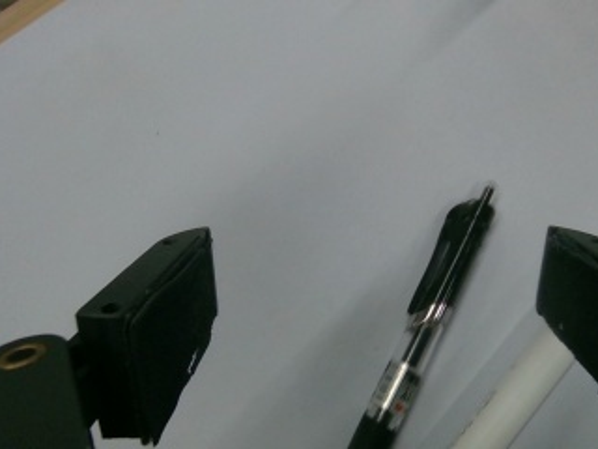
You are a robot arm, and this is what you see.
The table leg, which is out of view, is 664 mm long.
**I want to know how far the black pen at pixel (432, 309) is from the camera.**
5.4 inches

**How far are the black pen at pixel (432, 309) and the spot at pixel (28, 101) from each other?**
10.8 inches

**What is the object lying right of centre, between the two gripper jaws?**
A black pen

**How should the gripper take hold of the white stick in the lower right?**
Gently, across its narrow width

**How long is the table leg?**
The table leg is 664 mm long.

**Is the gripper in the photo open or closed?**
Open

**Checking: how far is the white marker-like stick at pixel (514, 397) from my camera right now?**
4.9 inches

